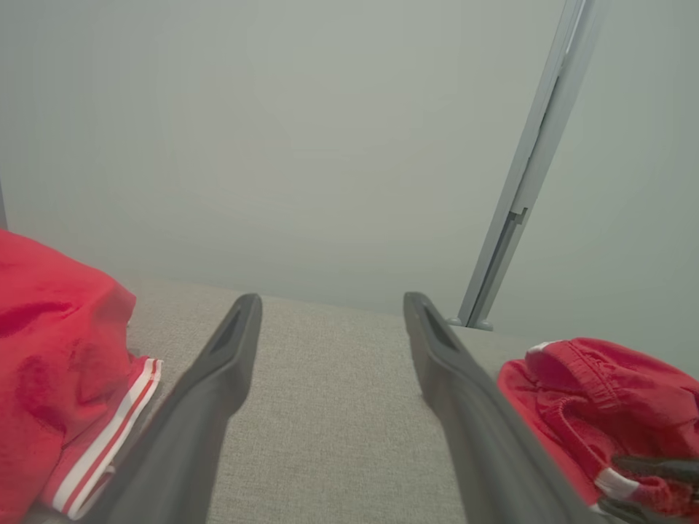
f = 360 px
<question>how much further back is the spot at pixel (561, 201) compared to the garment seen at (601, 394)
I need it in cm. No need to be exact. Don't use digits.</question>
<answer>Forty-five centimetres</answer>
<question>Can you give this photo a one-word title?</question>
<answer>Laundry</answer>
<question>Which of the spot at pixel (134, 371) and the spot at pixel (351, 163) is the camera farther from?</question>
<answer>The spot at pixel (351, 163)</answer>
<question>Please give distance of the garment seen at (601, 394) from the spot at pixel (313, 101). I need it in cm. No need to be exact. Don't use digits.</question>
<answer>Fifty-eight centimetres</answer>
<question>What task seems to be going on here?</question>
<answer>A gripper seems to be handling or sorting pieces of red clothing on a fabric-like surface.</answer>
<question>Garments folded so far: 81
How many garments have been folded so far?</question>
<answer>81 garments</answer>
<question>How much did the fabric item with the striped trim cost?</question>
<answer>Can't tell from the photo.</answer>
